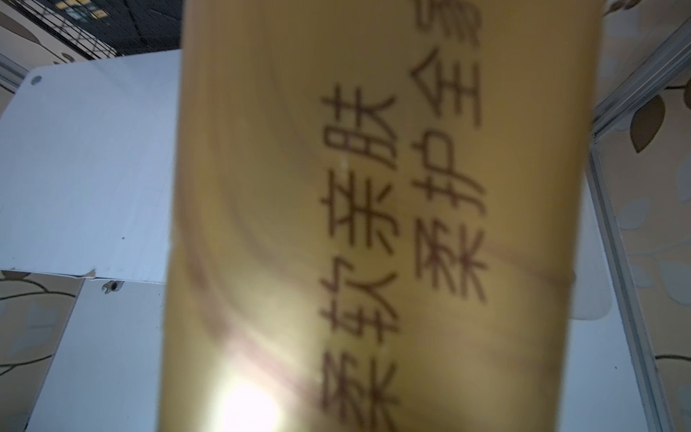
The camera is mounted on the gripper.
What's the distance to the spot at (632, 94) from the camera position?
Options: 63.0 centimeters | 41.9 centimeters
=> 41.9 centimeters
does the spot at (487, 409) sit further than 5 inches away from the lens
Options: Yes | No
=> No
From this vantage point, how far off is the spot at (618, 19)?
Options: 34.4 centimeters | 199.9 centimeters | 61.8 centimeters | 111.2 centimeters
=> 34.4 centimeters
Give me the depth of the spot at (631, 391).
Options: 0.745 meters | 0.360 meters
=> 0.360 meters
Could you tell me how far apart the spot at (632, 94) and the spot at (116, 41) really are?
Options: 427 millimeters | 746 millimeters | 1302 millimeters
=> 746 millimeters
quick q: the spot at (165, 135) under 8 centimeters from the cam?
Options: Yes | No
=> No
